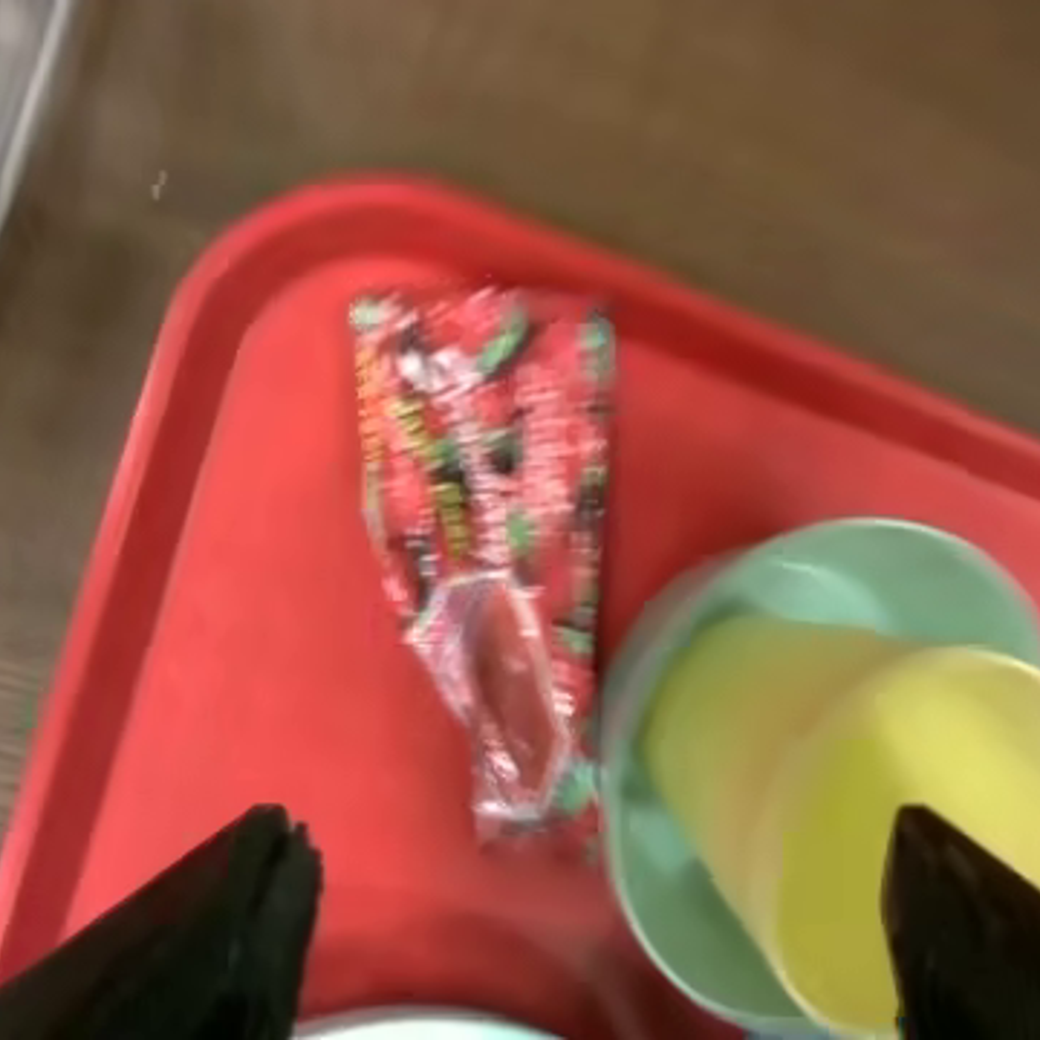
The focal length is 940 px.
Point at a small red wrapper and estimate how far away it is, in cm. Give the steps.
Position in the image: (486, 550)
Edge pixels: (480, 290), (513, 829)
Size in pixels = sqrt((513 - 480)**2 + (829 - 290)**2) = 540 px
True size ~ 13.1 cm
Distance = focal length * true size / size in pixels = 940 * 13.1 / 540 = 22.8 cm
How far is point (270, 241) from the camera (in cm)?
19.4
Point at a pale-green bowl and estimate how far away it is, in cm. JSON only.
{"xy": [671, 842], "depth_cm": 21.3}
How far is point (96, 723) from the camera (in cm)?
19.9
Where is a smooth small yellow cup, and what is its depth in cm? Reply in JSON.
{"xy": [989, 746], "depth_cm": 18.1}
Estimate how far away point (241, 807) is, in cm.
21.7
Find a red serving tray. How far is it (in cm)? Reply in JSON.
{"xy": [140, 582], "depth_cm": 19.9}
